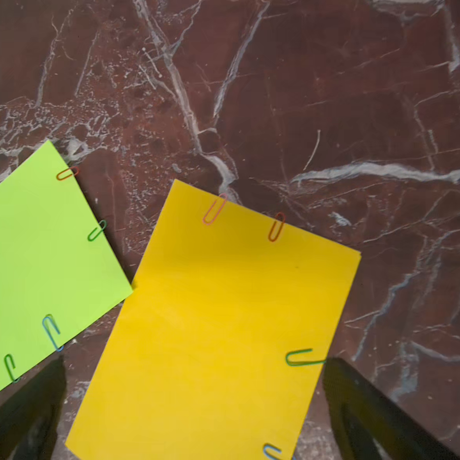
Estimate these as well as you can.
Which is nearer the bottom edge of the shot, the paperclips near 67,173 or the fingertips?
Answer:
the fingertips
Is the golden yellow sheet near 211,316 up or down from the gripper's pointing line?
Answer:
down
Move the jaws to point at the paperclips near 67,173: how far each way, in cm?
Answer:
left: 12, up: 2
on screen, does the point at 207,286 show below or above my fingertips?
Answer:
above
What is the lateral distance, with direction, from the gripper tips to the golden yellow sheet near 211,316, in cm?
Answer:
right: 1
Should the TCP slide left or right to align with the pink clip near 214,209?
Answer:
right
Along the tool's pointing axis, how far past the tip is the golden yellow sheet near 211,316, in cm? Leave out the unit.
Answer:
9
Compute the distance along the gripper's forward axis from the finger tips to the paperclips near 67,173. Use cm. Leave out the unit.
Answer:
17
